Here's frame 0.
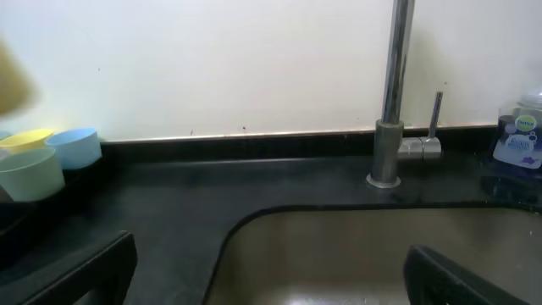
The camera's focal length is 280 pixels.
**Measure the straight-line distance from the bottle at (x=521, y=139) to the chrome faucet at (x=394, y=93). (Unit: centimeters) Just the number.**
21.0

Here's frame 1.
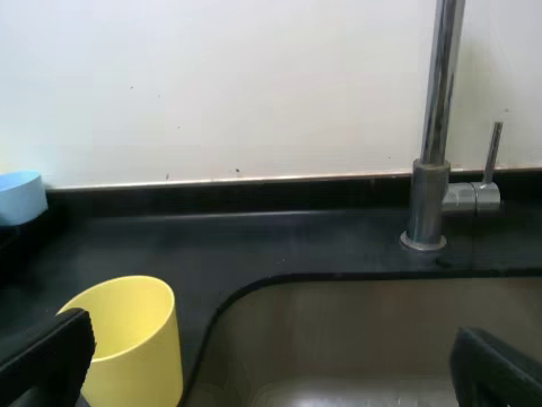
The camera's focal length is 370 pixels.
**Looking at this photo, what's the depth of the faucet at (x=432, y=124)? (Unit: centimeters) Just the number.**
37.4

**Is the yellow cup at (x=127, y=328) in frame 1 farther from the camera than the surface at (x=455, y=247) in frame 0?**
no

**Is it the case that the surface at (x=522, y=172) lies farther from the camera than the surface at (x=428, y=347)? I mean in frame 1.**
yes

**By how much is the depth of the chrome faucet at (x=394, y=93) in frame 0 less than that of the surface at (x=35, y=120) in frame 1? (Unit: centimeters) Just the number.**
13.1

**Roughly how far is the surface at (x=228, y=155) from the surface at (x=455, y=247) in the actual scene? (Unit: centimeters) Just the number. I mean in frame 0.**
37.8

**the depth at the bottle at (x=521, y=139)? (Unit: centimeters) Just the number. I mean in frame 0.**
40.1

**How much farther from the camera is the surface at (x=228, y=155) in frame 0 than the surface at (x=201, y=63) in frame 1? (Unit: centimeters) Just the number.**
7.0

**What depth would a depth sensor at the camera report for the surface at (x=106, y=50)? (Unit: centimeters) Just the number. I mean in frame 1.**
45.6

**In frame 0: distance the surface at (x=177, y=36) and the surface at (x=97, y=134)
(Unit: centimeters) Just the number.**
23.4

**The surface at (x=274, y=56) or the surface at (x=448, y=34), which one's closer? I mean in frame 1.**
surface at (x=448, y=34)

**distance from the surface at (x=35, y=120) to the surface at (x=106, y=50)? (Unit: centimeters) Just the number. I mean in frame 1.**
14.8

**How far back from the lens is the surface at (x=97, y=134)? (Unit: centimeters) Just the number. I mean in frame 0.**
50.2

